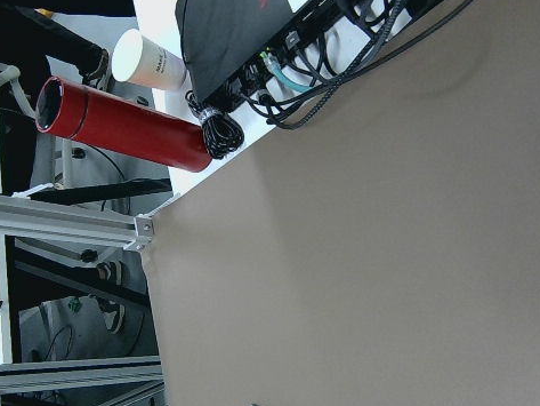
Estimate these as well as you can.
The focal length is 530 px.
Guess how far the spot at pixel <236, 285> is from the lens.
54.4 centimetres
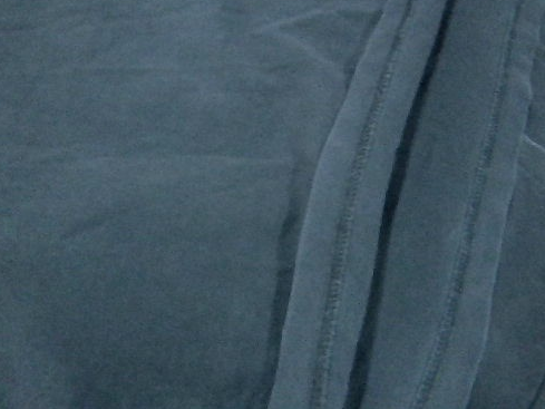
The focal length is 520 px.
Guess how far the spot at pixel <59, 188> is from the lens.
24.8 centimetres
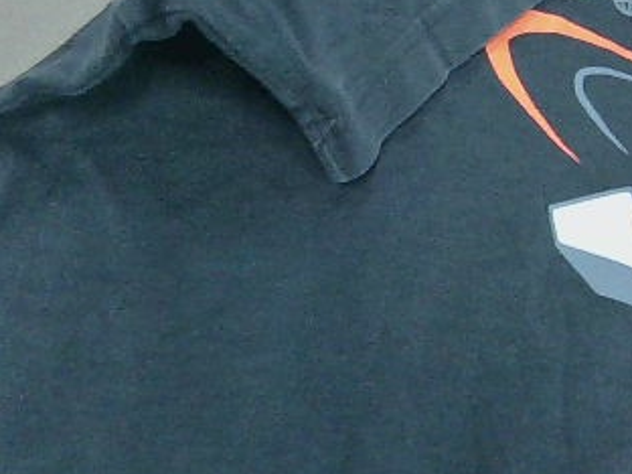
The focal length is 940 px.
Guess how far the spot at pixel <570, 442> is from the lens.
31.5 centimetres
